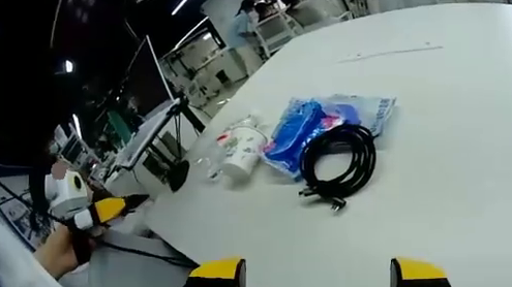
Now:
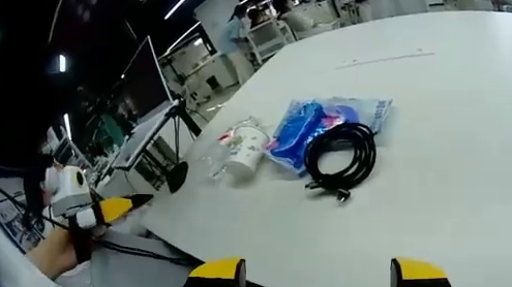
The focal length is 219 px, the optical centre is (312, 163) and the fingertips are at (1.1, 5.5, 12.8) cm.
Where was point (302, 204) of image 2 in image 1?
[297, 210]
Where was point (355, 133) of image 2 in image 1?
[354, 135]
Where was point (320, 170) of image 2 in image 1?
[316, 176]
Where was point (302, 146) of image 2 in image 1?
[299, 148]
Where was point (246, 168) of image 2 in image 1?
[242, 171]
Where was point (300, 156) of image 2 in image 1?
[296, 159]
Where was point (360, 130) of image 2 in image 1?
[360, 132]
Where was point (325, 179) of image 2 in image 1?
[320, 185]
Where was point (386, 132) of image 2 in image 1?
[387, 134]
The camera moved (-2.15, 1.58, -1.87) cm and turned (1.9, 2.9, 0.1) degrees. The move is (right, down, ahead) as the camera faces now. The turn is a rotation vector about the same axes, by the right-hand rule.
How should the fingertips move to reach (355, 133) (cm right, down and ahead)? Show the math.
Same point in image 1: (354, 135)
Lens distortion: small
Without the rotation = (354, 135) rotated by (-1.9, -2.9, -0.1) degrees = (342, 142)
Parallax in x = 342 − 355 = -13 px
Pixels from centre = 342 − 312 = 30 px
Depth = (focal length × move right − pixels from centre × move ahead) / parallax = (219 × (-2.15) − 30 × (-1.87)) / (-13) = (-470.85 − (-56.1)) / (-13) = -414.75 / (-13) = 31.9 cm
Right of the camera = (x − centre x) × depth / focal length = (355 − 312) × 31.9 / 219 = 6.3 cm
Down from the camera = (y − centre y) × depth / focal length = (133 − 163) × 31.9 / 219 = -4.4 cm
From the fingertips = (right, down, depth) − fingertips = (6.3, -4.4, 31.9) − (1.1, 5.5, 12.8) = (5.2, -9.9, 19.1) cm
Between the fingers? no
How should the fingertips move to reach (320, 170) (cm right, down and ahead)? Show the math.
Same point in image 1: (316, 176)
Lens distortion: small
Without the rotation = (316, 176) rotated by (-1.9, -2.9, -0.1) degrees = (305, 183)
Parallax in x = 305 − 320 = -15 px
Pixels from centre = 305 − 312 = -7 px
Depth = (focal length × move right − pixels from centre × move ahead) / parallax = (219 × (-2.15) − (-7) × (-1.87)) / (-15) = (-470.85 − 13.09) / (-15) = -483.94 / (-15) = 32.3 cm
Right of the camera = (x − centre x) × depth / focal length = (320 − 312) × 32.3 / 219 = 1.2 cm
Down from the camera = (y − centre y) × depth / focal length = (170 − 163) × 32.3 / 219 = 1.0 cm
From the fingertips = (right, down, depth) − fingertips = (1.2, 1.0, 32.3) − (1.1, 5.5, 12.8) = (0.1, -4.5, 19.5) cm
Between the fingers? no
